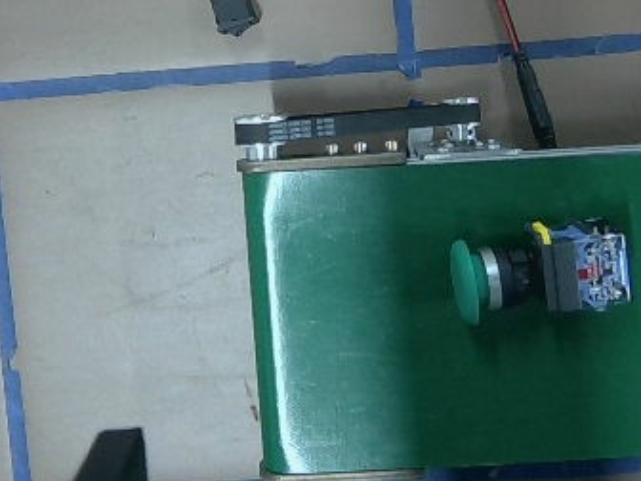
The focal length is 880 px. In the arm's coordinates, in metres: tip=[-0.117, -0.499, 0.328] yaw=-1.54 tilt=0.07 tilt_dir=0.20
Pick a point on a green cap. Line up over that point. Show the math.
Green cap: at (470, 275)
Going straight down, the gripper lands at: (378, 222)
Error right in the picture ≈ 0.040 m
Error up in the picture ≈ -0.023 m
Picture right, in the arm's axes = (cos(yaw), sin(yaw)) = (cos(-1.54), sin(-1.54)) = (0.031, -1.000)
Picture up, in the arm's axes = (-sin(yaw), cos(yaw)) = (1.000, 0.031)
Move = error right × picture right + error up × picture up = 0.040 × (0.031, -1.000) + (-0.023) × (1.000, 0.031) = (-0.022, -0.041) m
New position = tip + move = (-0.117, -0.499) + (-0.022, -0.041) = (-0.139, -0.540) m
Distance to move = √((-0.022)² + (-0.041)²) = 0.047 m
Already lined up (within 0.02 m)? 0.047 ≥ 0.02, so no
